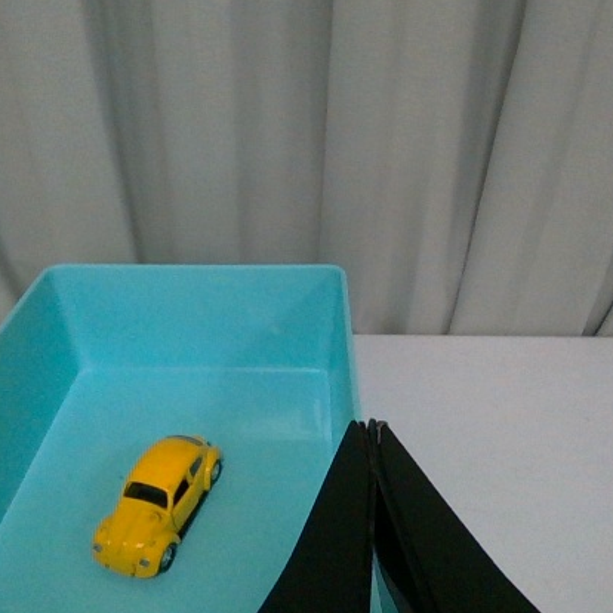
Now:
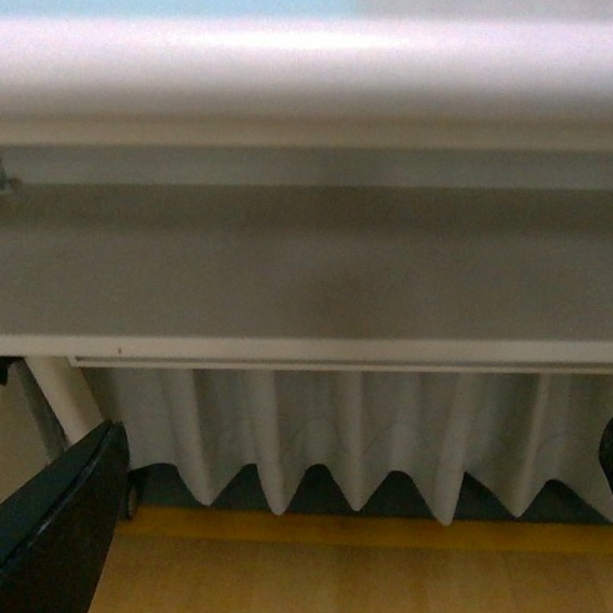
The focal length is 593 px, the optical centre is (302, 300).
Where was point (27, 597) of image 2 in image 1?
on the gripper
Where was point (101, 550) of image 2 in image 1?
on the gripper
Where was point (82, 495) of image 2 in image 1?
on the gripper
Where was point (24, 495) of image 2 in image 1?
on the gripper
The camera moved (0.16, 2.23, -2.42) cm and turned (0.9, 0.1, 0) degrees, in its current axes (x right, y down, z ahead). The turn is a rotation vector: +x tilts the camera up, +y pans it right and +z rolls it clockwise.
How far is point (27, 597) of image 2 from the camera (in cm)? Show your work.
In image 1: it moves with the camera, so can't triangulate
Depth ≈ 7.1 cm
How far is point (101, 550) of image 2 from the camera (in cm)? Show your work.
In image 1: it moves with the camera, so can't triangulate
Depth ≈ 9.0 cm
